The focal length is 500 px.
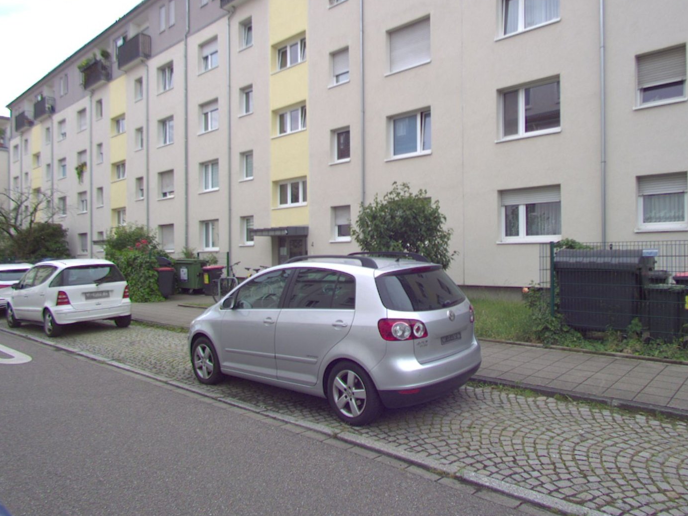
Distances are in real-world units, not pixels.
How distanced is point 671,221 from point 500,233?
13.4ft

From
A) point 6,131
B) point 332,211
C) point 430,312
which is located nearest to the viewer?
point 430,312

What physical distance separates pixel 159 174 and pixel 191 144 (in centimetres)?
356

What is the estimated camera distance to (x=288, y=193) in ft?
65.6

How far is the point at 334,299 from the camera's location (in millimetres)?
5050

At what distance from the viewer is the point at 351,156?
17066 mm

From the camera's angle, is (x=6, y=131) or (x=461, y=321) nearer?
(x=461, y=321)

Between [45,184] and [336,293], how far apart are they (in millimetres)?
42567

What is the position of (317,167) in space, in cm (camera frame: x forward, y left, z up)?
(1838, 97, 325)

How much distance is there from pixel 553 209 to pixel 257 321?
986 cm

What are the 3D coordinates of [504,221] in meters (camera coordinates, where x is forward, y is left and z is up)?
(13.40, -4.41, 0.96)

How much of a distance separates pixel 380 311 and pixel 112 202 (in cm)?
3060

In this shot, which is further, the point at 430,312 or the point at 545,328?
the point at 545,328

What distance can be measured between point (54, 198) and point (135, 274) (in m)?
26.3

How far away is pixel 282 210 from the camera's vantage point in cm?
1983

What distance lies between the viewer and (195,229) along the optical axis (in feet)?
80.1

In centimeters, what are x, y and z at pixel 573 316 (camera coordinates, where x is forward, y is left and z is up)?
(736, -349, -86)

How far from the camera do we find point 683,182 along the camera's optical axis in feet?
34.1

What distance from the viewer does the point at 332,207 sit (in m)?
17.8

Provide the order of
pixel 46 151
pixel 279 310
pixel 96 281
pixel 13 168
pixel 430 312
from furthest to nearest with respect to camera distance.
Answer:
pixel 13 168, pixel 46 151, pixel 96 281, pixel 279 310, pixel 430 312

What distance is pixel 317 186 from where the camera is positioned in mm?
18360

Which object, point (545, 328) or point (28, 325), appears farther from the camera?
point (28, 325)

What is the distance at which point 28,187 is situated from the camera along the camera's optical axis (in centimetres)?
4326
